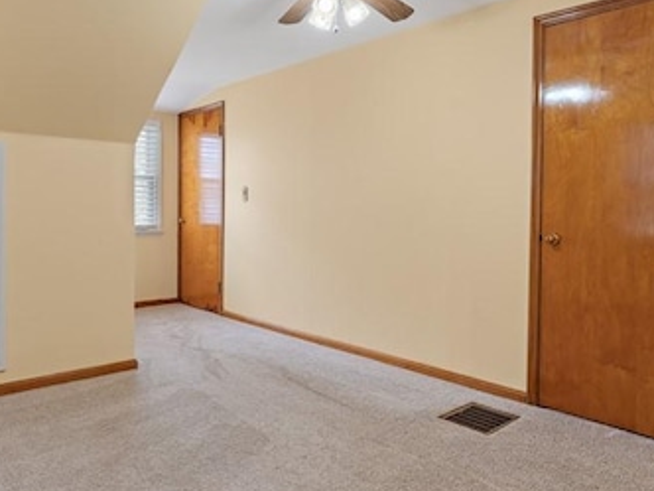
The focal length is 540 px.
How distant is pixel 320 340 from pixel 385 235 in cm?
105

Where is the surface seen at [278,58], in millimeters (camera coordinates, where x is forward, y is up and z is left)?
(4289, 1514, 406)

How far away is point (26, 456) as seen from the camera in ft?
7.41

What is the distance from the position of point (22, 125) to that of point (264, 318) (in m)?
2.71

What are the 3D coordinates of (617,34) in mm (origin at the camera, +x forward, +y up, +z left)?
(2907, 1057, -1409)

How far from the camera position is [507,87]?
3302 millimetres

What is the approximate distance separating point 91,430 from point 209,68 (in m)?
3.02

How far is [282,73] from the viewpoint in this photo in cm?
461

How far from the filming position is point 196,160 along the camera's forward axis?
5613mm

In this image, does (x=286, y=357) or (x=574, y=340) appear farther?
(x=286, y=357)

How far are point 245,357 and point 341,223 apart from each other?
1240 mm

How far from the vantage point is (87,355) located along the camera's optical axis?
337 cm

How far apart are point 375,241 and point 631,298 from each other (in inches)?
62.1

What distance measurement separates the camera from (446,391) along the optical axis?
136 inches

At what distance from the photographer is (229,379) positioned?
342 centimetres

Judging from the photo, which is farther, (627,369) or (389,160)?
(389,160)

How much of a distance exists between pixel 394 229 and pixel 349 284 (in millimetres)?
594

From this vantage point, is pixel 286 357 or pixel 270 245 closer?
pixel 286 357

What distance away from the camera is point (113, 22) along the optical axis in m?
2.65

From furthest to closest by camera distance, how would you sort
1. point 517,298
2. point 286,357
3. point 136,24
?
point 286,357
point 517,298
point 136,24

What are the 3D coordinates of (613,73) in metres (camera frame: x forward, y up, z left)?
(2.93, 0.87, -1.40)

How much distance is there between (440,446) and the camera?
105 inches

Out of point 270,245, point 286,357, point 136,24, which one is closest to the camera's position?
point 136,24
